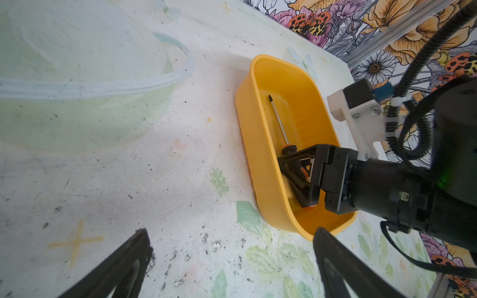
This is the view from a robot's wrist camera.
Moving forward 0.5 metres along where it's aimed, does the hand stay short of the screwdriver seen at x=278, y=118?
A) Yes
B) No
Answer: B
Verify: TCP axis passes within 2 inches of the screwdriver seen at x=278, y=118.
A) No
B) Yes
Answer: A
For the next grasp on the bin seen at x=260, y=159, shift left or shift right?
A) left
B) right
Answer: B
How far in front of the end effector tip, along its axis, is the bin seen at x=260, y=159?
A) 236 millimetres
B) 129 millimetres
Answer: B
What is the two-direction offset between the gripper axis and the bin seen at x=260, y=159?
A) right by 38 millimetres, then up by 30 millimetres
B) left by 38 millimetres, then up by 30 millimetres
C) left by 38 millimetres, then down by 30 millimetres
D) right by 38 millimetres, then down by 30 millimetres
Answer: D
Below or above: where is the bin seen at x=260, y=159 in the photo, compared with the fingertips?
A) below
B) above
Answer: B
